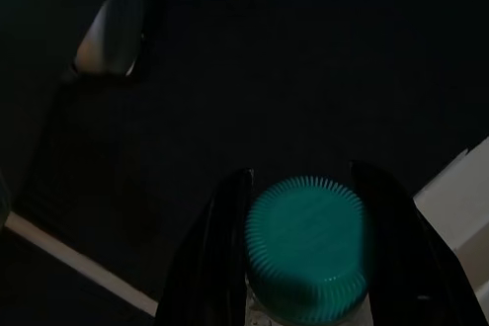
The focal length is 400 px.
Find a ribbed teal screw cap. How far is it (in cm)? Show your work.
Position in the image: (309, 225)
Endpoints: (248, 256), (372, 249)
Apparent size = √((372 − 248)² + (256 − 249)²) = 124 px
True size ≈ 2.5 cm
Depth = focal length × true size / apparent size = 400 × 2.5 / 124 = 8.1 cm
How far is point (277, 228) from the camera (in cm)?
8.1
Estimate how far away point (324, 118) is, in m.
0.582
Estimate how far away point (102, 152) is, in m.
0.571
